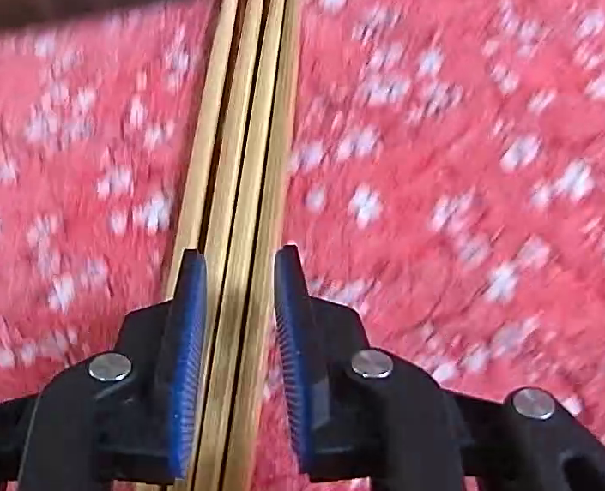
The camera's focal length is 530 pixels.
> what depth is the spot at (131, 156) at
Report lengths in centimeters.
17.8 cm
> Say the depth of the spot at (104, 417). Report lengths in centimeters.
7.2 cm
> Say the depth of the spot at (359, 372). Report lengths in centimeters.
8.2 cm
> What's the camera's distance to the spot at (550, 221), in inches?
5.7 in
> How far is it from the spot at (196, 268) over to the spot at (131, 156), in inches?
3.2 in
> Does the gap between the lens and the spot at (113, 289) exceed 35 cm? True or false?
False
